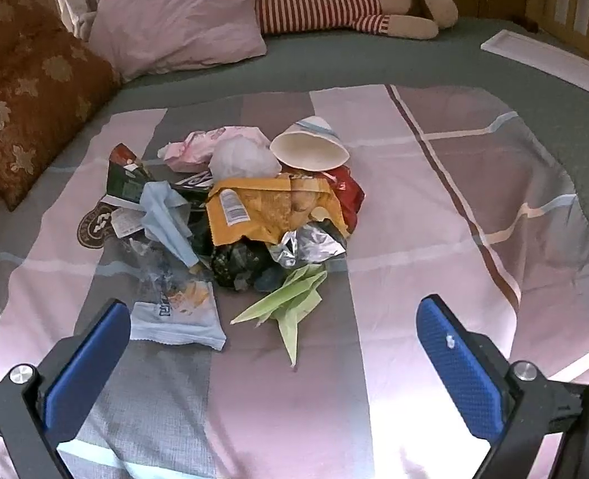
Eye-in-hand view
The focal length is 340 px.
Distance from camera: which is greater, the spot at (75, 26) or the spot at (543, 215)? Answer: The spot at (75, 26), I'd say.
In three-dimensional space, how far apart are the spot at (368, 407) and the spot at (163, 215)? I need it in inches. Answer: It comes to 9.2 in.
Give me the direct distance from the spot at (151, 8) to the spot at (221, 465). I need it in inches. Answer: approx 39.3 in
